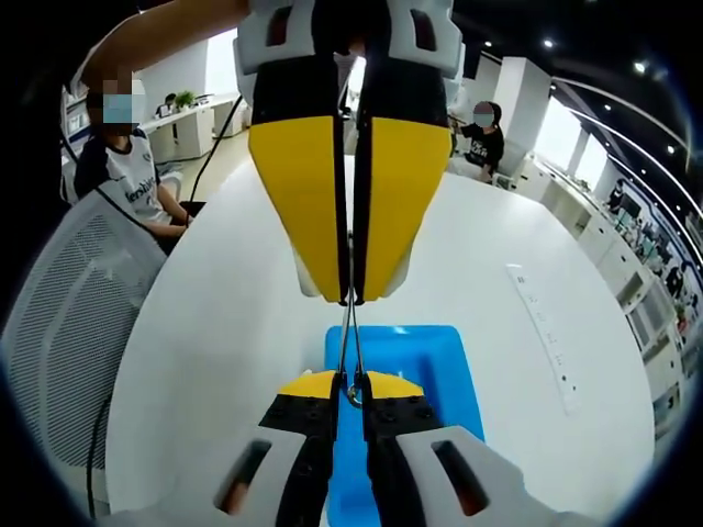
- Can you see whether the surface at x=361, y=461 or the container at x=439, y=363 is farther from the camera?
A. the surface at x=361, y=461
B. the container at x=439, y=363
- B
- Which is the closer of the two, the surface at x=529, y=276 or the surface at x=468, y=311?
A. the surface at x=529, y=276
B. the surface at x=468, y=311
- B
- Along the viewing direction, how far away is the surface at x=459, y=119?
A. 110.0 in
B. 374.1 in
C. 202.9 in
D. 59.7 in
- D
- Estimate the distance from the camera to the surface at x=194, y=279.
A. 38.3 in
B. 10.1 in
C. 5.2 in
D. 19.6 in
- B
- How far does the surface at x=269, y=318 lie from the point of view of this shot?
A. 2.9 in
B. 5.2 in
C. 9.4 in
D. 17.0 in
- C
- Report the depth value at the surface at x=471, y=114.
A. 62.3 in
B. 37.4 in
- A
